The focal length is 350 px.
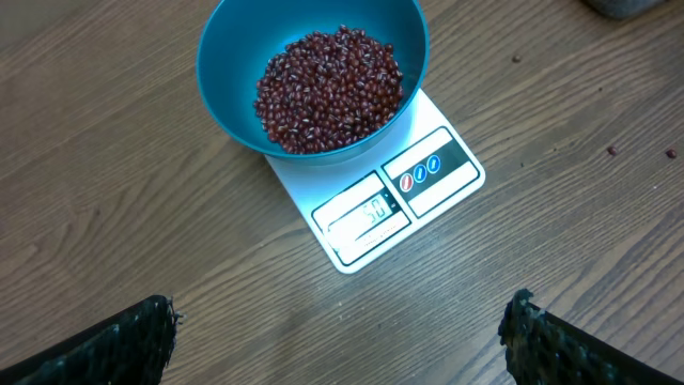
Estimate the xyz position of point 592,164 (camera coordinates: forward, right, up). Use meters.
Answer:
(0.305, 0.221, 0.026)

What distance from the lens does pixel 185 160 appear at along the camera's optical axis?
1.146ft

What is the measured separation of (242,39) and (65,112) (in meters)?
0.24

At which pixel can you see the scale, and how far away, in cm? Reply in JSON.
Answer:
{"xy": [310, 175], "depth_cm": 30.7}

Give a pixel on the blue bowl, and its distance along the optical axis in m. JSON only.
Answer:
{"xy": [231, 64], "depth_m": 0.286}

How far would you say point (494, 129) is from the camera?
0.32 m

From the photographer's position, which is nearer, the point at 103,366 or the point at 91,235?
the point at 103,366

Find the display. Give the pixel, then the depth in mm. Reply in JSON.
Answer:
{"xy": [368, 214], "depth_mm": 297}

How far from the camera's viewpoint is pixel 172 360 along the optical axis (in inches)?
11.76

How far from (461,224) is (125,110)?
366 millimetres

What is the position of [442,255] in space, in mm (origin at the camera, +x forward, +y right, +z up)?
(299, 86, -53)

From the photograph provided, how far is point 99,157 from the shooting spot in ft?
1.19

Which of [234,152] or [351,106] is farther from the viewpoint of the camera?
[234,152]

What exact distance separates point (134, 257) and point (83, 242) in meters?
0.06

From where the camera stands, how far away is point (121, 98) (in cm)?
37.8

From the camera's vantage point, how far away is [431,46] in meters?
0.35

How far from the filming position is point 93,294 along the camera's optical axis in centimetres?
32.2

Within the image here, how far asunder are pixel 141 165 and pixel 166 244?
90mm

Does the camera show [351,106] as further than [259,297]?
No

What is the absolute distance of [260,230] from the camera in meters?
0.32
